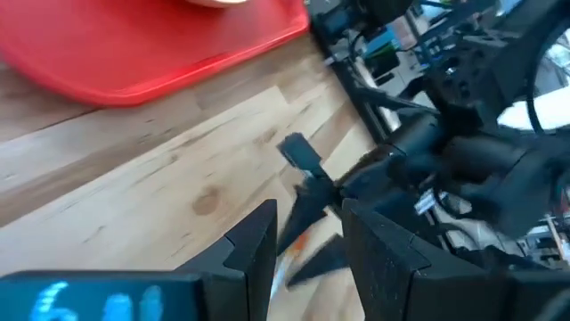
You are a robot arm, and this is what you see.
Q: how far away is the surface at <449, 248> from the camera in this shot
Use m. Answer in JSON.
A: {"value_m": 0.651}
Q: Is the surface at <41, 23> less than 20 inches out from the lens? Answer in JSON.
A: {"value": true}
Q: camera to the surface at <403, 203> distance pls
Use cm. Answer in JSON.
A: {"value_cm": 20.7}
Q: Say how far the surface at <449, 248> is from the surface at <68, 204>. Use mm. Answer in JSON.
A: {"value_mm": 711}
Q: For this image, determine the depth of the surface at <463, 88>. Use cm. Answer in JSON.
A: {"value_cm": 24.6}
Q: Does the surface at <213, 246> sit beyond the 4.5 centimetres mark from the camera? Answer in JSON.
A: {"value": true}
